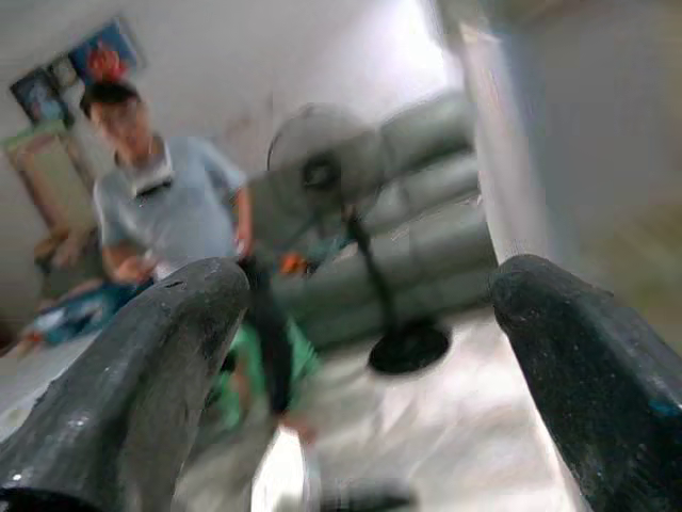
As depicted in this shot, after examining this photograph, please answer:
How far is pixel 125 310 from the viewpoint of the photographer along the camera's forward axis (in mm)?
75

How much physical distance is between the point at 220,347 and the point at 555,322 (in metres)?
0.064

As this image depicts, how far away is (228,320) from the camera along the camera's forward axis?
0.091m

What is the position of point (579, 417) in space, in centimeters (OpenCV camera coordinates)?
(4.0, 2.8, 7.2)

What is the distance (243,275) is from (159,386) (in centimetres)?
4.2

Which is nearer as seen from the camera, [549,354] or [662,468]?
[662,468]

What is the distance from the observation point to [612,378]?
63mm

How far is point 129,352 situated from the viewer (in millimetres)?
61

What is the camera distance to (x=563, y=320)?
7.5 cm

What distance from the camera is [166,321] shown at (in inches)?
2.69

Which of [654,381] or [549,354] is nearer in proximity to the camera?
[654,381]

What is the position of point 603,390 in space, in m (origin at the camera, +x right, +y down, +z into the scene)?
(0.040, 0.021, 0.065)

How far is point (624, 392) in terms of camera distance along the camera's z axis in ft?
0.200

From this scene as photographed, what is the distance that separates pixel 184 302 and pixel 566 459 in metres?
0.070

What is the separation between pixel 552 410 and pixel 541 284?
0.023m

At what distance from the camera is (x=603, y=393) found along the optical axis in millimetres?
65

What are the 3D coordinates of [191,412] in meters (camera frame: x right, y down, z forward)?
(-0.027, 0.029, 0.077)

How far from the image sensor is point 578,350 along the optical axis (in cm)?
7.1
